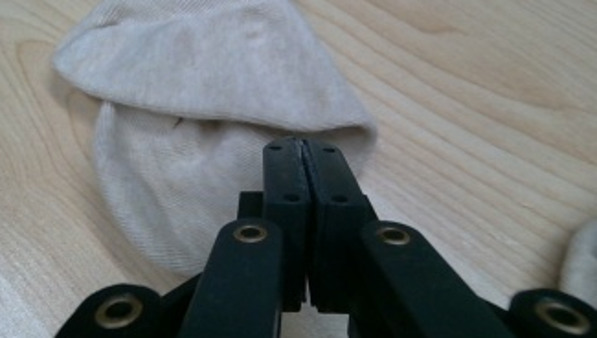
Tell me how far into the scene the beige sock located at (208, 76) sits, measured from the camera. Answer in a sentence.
The beige sock located at (208, 76) lies at roughly 110mm from the camera.
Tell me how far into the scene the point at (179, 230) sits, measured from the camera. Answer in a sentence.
The point at (179, 230) lies at roughly 92mm from the camera.
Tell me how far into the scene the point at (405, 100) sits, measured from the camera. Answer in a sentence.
The point at (405, 100) lies at roughly 145mm from the camera.
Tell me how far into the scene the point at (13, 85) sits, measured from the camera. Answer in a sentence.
The point at (13, 85) lies at roughly 122mm from the camera.
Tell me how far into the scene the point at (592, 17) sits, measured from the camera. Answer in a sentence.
The point at (592, 17) lies at roughly 184mm from the camera.
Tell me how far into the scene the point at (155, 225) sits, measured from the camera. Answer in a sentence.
The point at (155, 225) lies at roughly 92mm from the camera.
